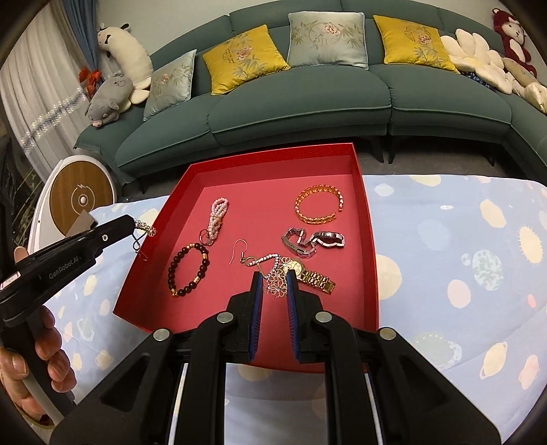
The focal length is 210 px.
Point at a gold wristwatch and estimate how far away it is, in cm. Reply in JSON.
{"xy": [312, 278], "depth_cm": 17.9}
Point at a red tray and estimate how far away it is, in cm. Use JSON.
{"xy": [261, 184], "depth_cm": 29.8}
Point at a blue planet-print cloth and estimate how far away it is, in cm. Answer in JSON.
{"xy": [428, 262], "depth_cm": 16.2}
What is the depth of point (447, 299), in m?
0.133
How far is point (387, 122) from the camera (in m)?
0.640
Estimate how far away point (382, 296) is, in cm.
16.0
